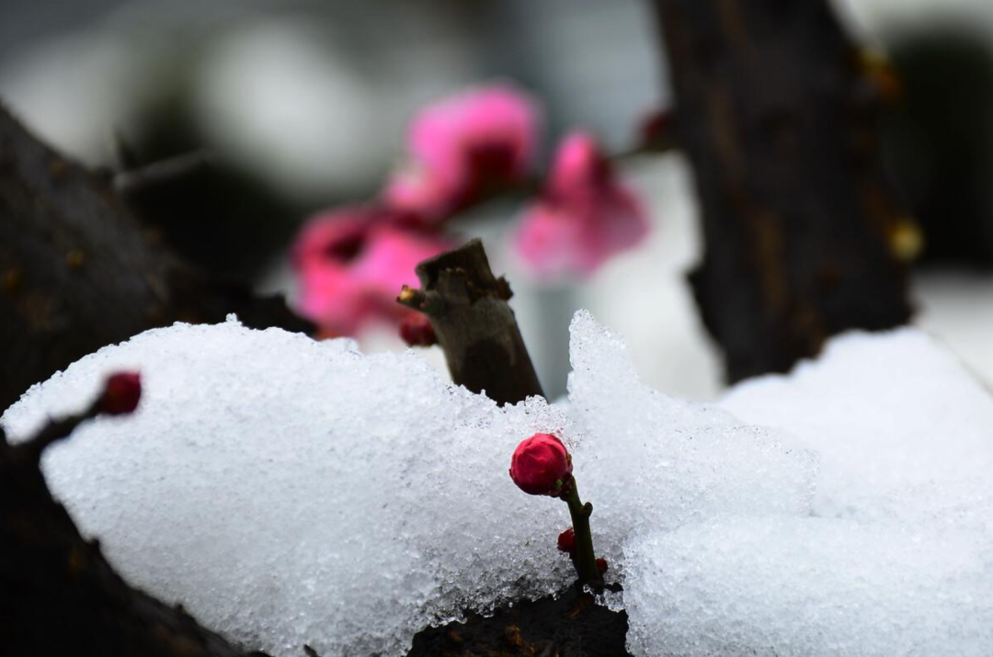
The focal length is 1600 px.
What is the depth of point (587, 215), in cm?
26.0
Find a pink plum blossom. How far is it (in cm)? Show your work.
Pixel: (357, 267)
Edge pixels: (299, 300), (436, 235)
Size in pixels = √((436 - 299)² + (300 - 235)²) = 152 px
True size ≈ 2.4 cm
Distance from the camera = focal length · true size / size in pixels = 1600 · 2.4 / 152 = 25.3 cm
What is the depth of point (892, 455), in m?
0.132
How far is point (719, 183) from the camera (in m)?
0.216
